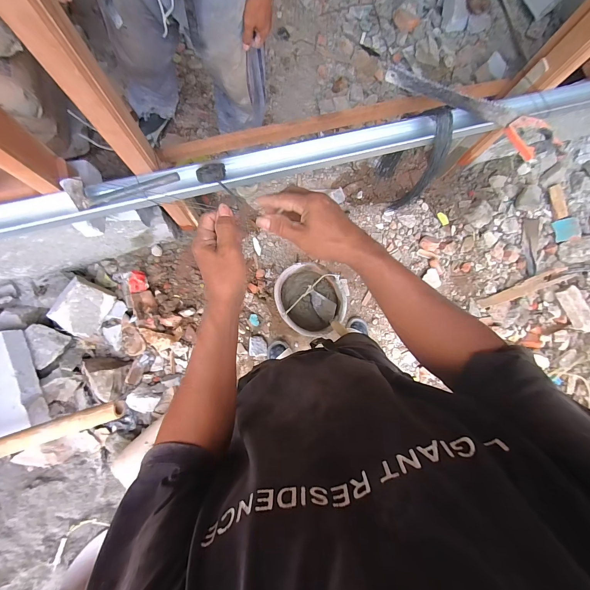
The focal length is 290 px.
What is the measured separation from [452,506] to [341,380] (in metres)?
0.200

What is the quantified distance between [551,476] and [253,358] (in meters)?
1.135

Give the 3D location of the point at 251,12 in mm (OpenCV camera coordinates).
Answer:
(-103, -666, 676)

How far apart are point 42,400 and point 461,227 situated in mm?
1886

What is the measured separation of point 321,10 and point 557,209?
1548 mm

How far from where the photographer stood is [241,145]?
34.61 inches

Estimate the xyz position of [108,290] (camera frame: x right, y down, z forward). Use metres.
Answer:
(-0.793, -0.019, 1.219)

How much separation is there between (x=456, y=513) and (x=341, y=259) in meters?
0.234

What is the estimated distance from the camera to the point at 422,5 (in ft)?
4.796

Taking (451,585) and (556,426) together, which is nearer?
(451,585)

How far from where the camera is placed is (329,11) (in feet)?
4.827

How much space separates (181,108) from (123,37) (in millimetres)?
554

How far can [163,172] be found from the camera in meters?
0.754

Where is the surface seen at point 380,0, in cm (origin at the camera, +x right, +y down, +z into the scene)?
(44.0, -151.3, 147.5)

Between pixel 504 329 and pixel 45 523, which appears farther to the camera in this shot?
pixel 504 329

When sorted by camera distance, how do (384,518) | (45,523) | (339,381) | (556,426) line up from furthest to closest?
(45,523)
(339,381)
(556,426)
(384,518)

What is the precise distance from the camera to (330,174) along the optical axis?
134.9cm

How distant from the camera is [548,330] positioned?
4.461 ft

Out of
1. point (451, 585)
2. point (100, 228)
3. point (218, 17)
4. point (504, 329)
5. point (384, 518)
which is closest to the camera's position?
point (451, 585)

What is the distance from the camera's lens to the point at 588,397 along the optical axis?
4.599 ft

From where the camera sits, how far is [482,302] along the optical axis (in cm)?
131.4

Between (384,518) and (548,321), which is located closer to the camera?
(384,518)

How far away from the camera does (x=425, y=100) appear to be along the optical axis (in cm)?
85.7
